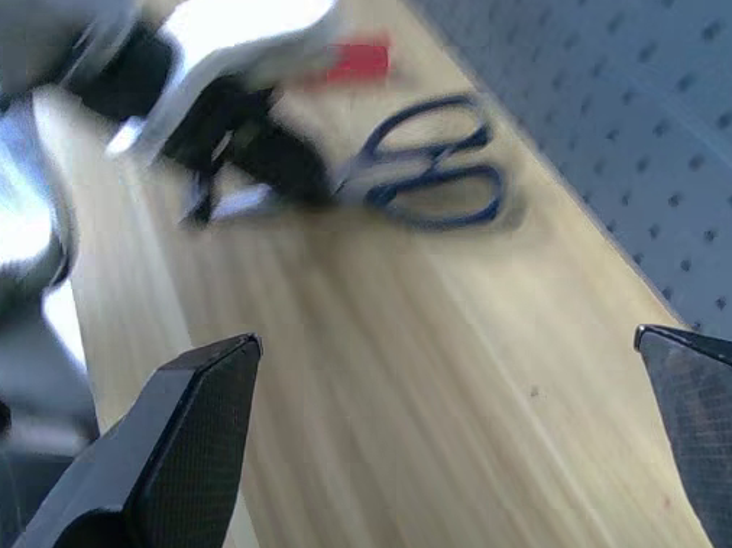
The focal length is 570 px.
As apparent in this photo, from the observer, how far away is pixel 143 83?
24.3 centimetres

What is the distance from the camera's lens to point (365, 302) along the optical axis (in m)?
0.316

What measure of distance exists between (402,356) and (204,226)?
0.479 feet

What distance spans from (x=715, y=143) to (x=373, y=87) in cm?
24.4

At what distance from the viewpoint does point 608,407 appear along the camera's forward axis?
27.3 centimetres

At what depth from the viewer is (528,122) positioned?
13.98 inches

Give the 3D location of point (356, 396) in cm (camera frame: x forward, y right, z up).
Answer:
(28.5, -0.5, -6.2)

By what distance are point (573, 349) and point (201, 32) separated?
229mm

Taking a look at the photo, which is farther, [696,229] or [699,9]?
[696,229]

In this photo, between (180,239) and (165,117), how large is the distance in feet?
0.378

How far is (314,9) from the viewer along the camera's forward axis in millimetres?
229

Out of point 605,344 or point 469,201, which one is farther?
point 469,201

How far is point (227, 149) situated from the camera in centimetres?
28.4

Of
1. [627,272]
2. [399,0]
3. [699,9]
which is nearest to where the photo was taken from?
[699,9]

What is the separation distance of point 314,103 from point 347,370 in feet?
0.675

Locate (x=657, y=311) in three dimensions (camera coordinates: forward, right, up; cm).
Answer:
(29.6, 15.5, -2.0)

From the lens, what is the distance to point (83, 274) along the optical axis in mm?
344

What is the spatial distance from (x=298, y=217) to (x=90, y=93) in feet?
0.457

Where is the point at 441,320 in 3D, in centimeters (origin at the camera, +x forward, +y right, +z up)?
(30.7, 4.1, -2.5)

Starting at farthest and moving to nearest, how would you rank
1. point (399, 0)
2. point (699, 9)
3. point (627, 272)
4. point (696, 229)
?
point (399, 0), point (627, 272), point (696, 229), point (699, 9)

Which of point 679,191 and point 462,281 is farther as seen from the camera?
point 462,281

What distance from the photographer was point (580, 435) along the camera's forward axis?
10.46 inches

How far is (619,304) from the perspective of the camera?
11.91 inches
